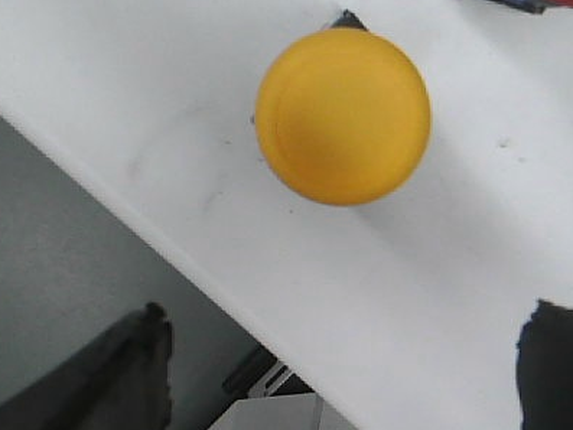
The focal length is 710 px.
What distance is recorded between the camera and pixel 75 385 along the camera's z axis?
0.091 meters

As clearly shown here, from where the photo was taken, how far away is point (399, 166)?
0.152 meters

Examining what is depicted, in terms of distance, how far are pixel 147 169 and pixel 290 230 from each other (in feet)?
0.163

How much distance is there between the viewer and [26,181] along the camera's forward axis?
3.360 feet

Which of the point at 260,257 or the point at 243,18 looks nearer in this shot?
the point at 243,18

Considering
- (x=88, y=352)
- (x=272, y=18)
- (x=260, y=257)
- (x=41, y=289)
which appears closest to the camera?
(x=88, y=352)

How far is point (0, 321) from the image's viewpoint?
1087mm

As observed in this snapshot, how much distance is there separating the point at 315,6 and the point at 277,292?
0.094m

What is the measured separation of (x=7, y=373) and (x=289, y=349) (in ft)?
3.215

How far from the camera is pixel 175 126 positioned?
0.226 m

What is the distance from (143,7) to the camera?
0.711 ft

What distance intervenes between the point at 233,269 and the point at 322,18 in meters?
0.087

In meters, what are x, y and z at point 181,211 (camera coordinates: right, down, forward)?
(-0.034, -0.001, 0.234)

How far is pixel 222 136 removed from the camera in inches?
8.93

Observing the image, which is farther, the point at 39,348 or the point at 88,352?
the point at 39,348

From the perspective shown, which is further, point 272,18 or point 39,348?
point 39,348

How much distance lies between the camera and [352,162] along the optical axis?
152 mm

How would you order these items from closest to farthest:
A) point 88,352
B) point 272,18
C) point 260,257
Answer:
point 88,352 < point 272,18 < point 260,257

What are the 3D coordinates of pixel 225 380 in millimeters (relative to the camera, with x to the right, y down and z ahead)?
(-90, 247, 1084)

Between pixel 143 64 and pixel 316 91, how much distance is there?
91 millimetres

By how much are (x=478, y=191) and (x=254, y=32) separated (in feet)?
0.290

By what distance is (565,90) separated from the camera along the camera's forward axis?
22.0 cm

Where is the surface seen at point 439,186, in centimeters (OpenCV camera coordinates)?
(5.0, -0.9, 23.0)
